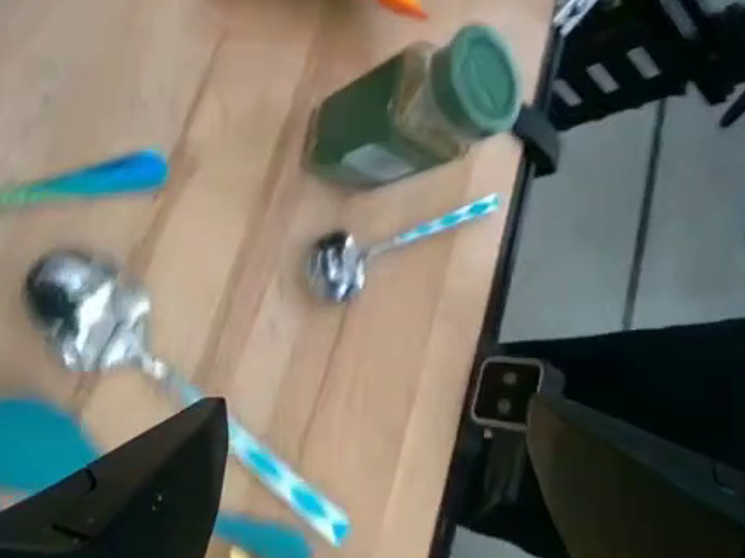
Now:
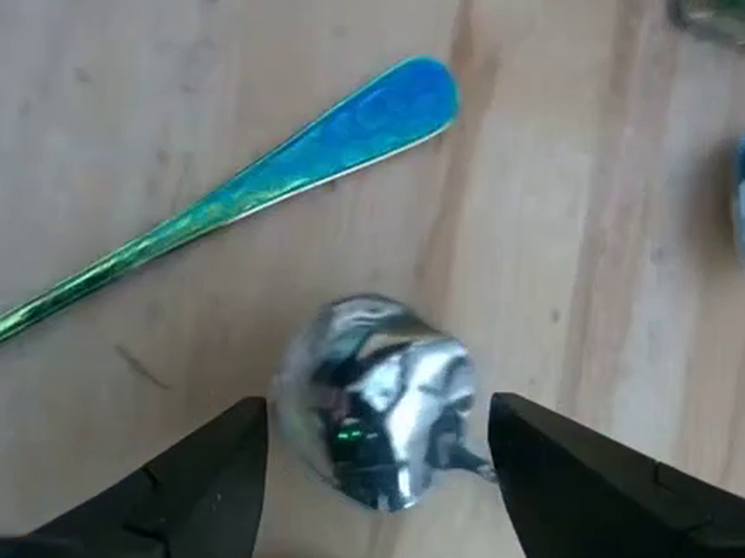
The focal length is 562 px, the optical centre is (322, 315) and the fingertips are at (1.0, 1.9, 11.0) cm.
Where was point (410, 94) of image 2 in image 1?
[141, 166]
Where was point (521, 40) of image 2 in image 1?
[213, 155]
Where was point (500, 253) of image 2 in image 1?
[181, 260]
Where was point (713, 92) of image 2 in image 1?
[324, 210]
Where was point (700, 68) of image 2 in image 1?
[318, 196]
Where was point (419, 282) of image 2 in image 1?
[130, 263]
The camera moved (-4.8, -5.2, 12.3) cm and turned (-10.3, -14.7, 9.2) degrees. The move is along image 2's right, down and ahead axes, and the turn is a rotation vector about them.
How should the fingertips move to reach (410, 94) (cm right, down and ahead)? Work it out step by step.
Same point in image 1: (141, 166)
Lens distortion: small
Without the rotation = (141, 166) rotated by (10.3, 14.7, -9.2) degrees = (255, 83)
Shift in x = 255 - 410 = -155 px
Pixels from centre = 255 - 322 = -67 px
Depth = (focal length * move right - pixels from centre * move ahead) / shift = (562 * (-4.8) - (-67) * 12.3) / (-155) = (-2697.6 - (-824.1)) / (-155) = -1873.5 / (-155) = 12.1 cm
Right of the camera = (x - centre x) * depth / focal length = (410 - 322) * 12.1 / 562 = 1.9 cm
Down from the camera = (y - centre y) * depth / focal length = (94 - 315) * 12.1 / 562 = -4.8 cm
From the fingertips = (right, down, depth) - fingertips = (1.9, -4.8, 12.1) - (1.0, 1.9, 11.0) = (0.9, -6.7, 1.1) cm
Would closing now pinch that exact spot? no
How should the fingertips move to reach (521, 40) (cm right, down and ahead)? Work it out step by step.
Same point in image 1: (213, 155)
Lens distortion: small
Without the rotation = (213, 155) rotated by (10.3, 14.7, -9.2) degrees = (322, 53)
Shift in x = 322 - 521 = -199 px
Pixels from centre = 322 - 322 = 0 px
Depth = (focal length * move right - pixels from centre * move ahead) / shift = (562 * (-4.8) - 0 * 12.3) / (-199) = (-2697.6 - 0) / (-199) = -2697.6 / (-199) = 13.6 cm
Right of the camera = (x - centre x) * depth / focal length = (521 - 322) * 13.6 / 562 = 4.8 cm
Down from the camera = (y - centre y) * depth / focal length = (40 - 315) * 13.6 / 562 = -6.7 cm
From the fingertips = (right, down, depth) - fingertips = (4.8, -6.7, 13.6) - (1.0, 1.9, 11.0) = (3.8, -8.6, 2.6) cm
Would closing now pinch that exact spot? no
